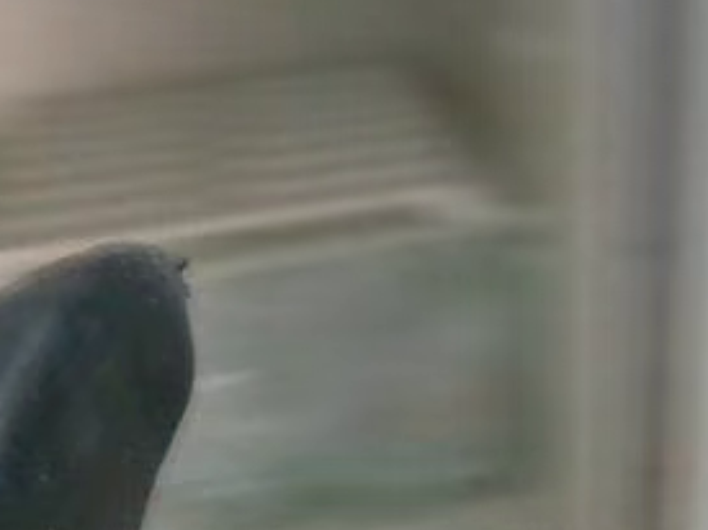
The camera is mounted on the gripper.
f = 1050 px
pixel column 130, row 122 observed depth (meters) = 0.76
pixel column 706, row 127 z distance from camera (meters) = 0.40
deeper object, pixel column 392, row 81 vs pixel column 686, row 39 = pixel column 392, row 81
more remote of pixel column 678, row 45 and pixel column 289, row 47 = pixel column 289, row 47
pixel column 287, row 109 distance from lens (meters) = 0.75
